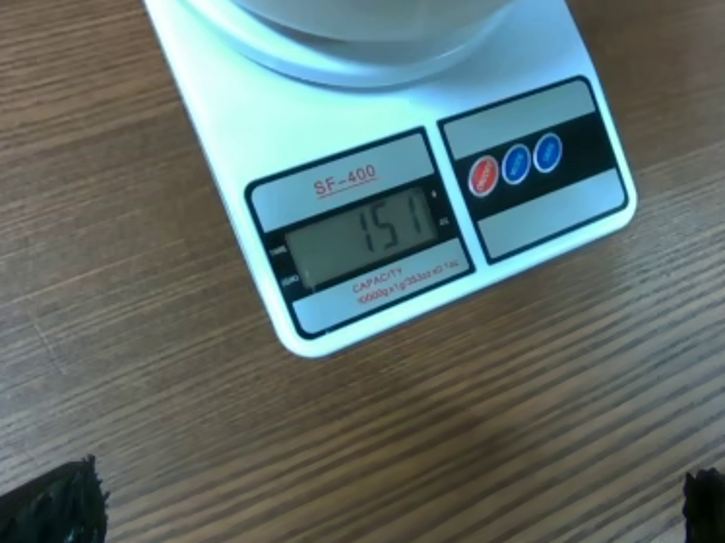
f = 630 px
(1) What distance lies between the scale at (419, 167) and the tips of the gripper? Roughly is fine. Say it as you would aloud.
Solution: Fifteen centimetres.
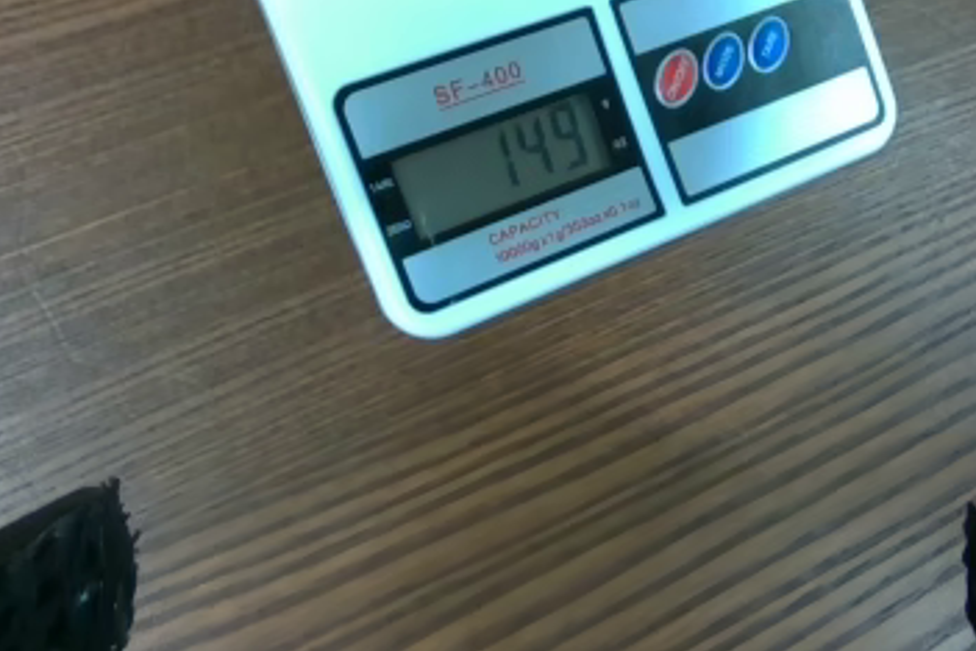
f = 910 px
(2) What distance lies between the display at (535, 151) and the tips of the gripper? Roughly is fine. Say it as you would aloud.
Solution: Thirteen centimetres.
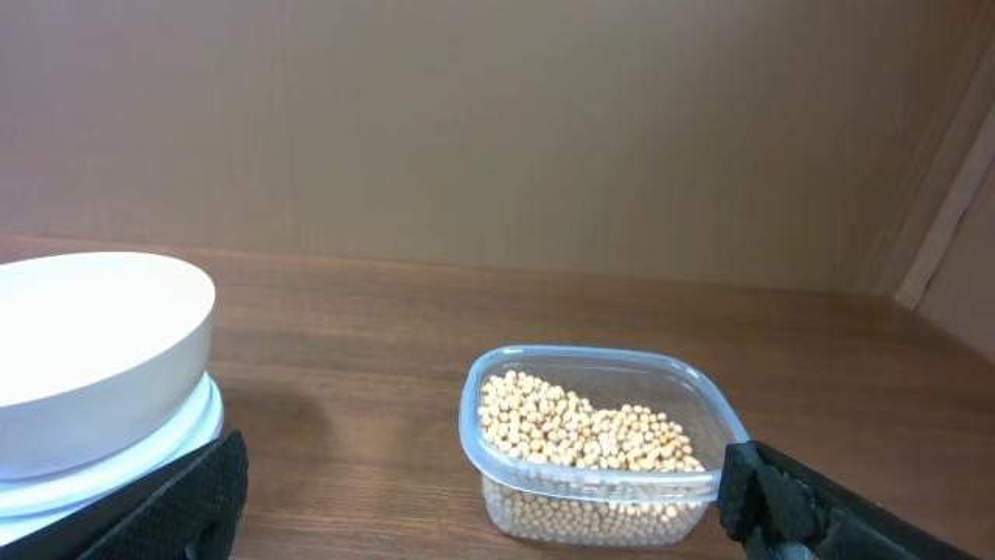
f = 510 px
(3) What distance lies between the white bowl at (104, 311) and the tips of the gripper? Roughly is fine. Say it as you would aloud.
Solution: Thirty-seven centimetres.
